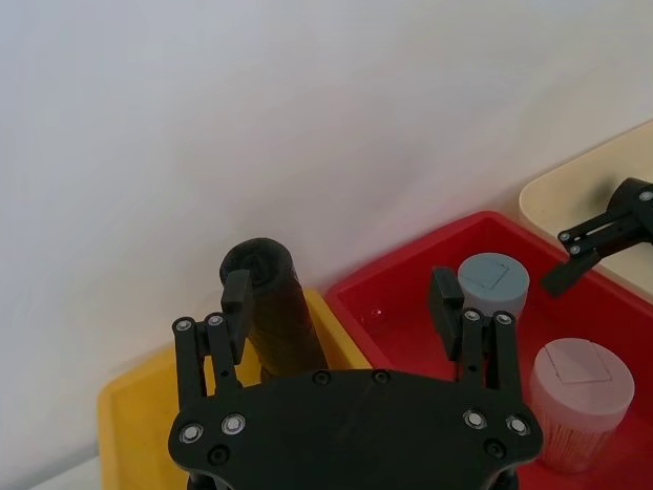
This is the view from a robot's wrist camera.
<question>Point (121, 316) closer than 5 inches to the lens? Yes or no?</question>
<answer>No</answer>
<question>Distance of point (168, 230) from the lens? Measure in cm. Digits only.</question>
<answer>26.8</answer>
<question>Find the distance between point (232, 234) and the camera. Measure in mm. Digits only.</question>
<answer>288</answer>
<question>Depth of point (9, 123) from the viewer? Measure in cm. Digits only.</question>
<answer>19.9</answer>
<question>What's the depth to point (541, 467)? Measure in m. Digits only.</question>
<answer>0.276</answer>
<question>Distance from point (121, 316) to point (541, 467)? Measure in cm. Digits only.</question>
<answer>30.5</answer>
